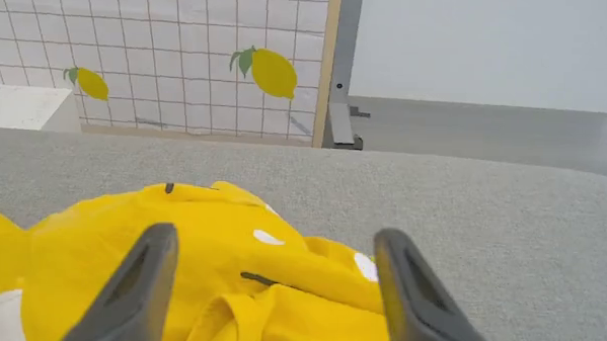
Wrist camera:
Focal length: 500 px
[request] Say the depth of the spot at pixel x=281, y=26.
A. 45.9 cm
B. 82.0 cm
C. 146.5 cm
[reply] B
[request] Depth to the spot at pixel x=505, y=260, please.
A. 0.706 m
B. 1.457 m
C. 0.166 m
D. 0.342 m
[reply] D
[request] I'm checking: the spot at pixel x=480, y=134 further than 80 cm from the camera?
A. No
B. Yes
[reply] B
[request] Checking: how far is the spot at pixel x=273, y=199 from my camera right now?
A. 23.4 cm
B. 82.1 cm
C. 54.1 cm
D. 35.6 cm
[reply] D
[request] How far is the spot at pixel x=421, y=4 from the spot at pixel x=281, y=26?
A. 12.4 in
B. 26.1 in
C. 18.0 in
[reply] A
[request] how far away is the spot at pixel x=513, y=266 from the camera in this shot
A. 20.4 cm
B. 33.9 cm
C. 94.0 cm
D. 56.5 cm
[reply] B
